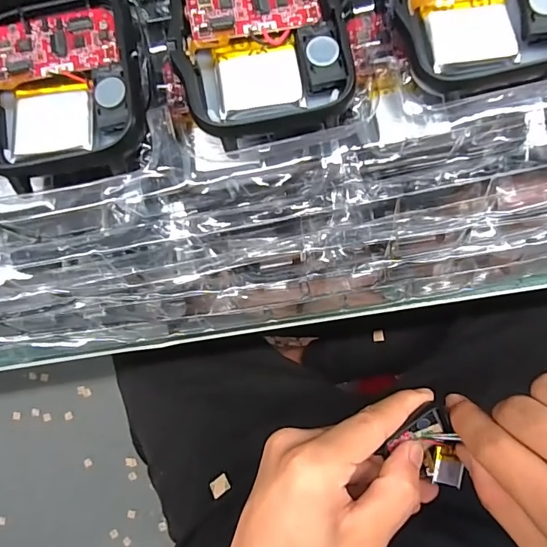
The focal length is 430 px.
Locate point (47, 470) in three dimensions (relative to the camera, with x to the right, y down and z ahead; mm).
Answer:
(-459, 401, 914)

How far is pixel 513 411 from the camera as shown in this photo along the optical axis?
0.670 feet

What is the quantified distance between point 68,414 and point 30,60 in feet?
3.104

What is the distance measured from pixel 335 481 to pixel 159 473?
26.6 centimetres

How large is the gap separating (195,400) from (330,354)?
0.272m

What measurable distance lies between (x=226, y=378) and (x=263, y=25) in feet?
1.227

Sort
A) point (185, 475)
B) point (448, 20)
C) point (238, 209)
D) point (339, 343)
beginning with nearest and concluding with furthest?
point (448, 20) → point (238, 209) → point (185, 475) → point (339, 343)

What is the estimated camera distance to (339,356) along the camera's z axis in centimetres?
63.1

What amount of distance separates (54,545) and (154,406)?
2.323 ft

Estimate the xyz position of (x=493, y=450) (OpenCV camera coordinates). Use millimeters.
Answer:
(105, 84, 200)

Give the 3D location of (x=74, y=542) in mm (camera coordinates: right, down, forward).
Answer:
(-404, 548, 913)

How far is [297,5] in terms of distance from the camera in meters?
0.096

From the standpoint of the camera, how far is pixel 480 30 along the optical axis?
90 millimetres

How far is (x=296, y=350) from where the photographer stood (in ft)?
2.406

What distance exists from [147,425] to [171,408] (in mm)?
31

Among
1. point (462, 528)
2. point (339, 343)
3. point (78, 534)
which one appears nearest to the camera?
point (462, 528)

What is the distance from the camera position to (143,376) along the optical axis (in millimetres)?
448

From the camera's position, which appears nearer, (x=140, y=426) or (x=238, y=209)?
(x=238, y=209)

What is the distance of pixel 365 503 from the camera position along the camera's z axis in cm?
21.3

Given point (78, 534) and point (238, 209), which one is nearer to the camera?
point (238, 209)

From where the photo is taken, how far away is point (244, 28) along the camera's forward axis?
96 millimetres

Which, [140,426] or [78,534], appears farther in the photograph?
[78,534]

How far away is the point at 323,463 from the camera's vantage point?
0.202 m
